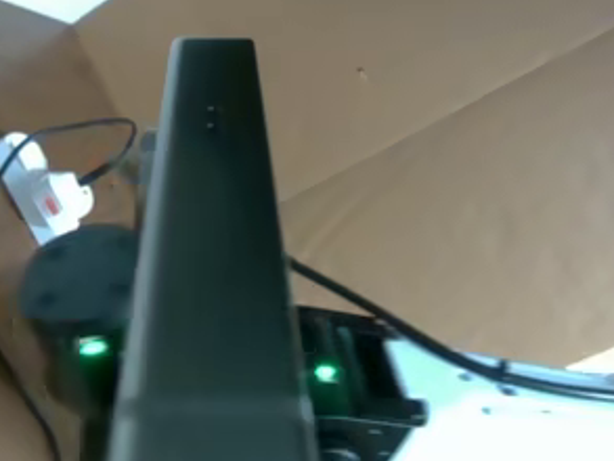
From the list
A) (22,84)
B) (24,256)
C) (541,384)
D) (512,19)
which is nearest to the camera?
(541,384)

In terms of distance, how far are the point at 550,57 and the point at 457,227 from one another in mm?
263

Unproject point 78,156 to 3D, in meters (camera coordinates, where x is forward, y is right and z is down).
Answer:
(0.848, -0.294, -0.096)

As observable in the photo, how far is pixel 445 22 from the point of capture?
0.986 metres

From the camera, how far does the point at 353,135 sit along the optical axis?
1.018 meters

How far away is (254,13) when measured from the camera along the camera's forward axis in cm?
101.2

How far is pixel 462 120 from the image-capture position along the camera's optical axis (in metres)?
1.003

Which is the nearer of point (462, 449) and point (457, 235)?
point (462, 449)

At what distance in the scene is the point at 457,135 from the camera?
1.006 metres

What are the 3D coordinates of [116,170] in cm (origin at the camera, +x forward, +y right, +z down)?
(93.3, -26.9, -8.4)

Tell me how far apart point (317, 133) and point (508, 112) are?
267mm

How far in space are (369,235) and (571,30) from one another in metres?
0.390

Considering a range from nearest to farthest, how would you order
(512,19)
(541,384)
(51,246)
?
(51,246)
(541,384)
(512,19)

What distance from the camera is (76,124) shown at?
880 mm

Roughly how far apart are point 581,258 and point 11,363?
31.23 inches

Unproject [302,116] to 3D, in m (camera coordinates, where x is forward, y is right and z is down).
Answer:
(1.021, -0.009, -0.170)

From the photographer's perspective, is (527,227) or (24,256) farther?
(527,227)

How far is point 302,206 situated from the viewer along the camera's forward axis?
3.398 feet

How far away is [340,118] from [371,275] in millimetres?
238

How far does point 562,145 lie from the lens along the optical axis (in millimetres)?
996

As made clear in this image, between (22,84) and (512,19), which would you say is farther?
(512,19)

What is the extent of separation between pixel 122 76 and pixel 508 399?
884 mm

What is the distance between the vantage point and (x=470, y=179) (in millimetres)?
1013
